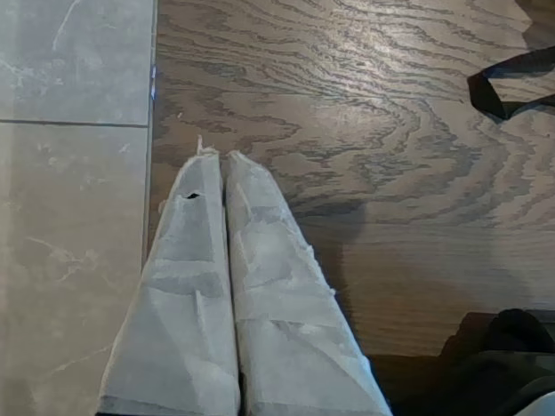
Query: Tell me how far into the scene the surface at column 137, row 147 sits, measured from the camera. Report lengths in centimeters. Answer in a sentence.
Result: From the lens, the surface at column 137, row 147 is about 57 centimetres away.
Query: how far away is the surface at column 93, row 236 from the camera in this shot
Report lengths in centimeters. Answer in a sentence.
Result: The surface at column 93, row 236 has a depth from the camera of 57 centimetres.
Query: From where this photo was taken, how far away is the surface at column 482, row 190 (centimeters)? Answer in a sentence.
Result: The distance from the camera to the surface at column 482, row 190 is 63 centimetres.
Query: More than 40 centimetres between the camera and the surface at column 229, row 141? (yes/no)
Result: Yes.
Query: Find the depth of the surface at column 379, row 121. Report lengths in centimeters. Answer in a sentence.
Result: The estimated depth of the surface at column 379, row 121 from the camera is 61 centimetres.
